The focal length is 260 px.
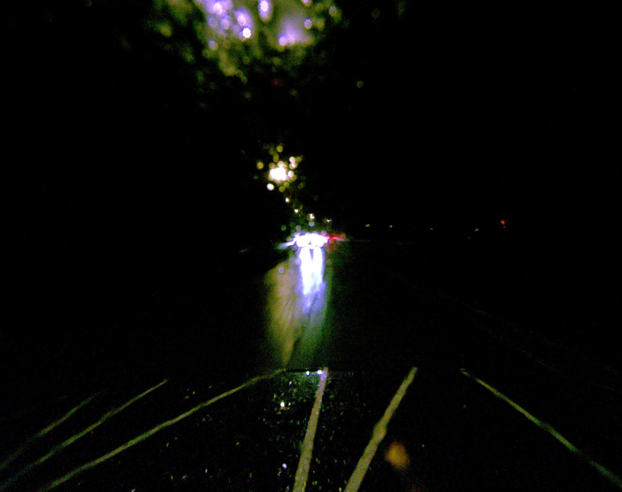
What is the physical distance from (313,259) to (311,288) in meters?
8.76

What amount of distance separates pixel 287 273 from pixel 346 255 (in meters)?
8.05

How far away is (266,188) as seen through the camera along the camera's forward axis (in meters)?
13.2

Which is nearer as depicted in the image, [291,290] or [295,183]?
[291,290]

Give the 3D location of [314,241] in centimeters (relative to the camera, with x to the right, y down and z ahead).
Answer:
(44, -58, 3284)

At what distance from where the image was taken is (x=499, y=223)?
74.5 ft

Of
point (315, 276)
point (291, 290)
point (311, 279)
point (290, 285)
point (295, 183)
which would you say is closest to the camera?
point (291, 290)

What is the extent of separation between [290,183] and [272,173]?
23.3 metres

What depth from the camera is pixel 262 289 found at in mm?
8477

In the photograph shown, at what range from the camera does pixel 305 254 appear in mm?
20638

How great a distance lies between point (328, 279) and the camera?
967cm

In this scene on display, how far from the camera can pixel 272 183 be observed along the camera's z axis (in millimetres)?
13702

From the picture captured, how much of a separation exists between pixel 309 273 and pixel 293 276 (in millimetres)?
882

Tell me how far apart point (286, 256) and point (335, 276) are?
8.40 m

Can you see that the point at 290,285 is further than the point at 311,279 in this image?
No

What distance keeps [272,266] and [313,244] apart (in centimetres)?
1981

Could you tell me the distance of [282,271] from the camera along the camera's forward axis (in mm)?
12323

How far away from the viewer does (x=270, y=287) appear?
864 cm

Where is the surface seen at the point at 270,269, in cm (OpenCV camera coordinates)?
(-186, 109, 1236)

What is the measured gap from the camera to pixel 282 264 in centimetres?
1448

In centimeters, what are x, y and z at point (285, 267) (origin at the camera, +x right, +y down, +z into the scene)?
(-126, 110, 1347)

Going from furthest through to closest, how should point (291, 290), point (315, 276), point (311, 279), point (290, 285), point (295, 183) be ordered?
point (295, 183) > point (315, 276) > point (311, 279) > point (290, 285) > point (291, 290)

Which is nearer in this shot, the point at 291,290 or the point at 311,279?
the point at 291,290
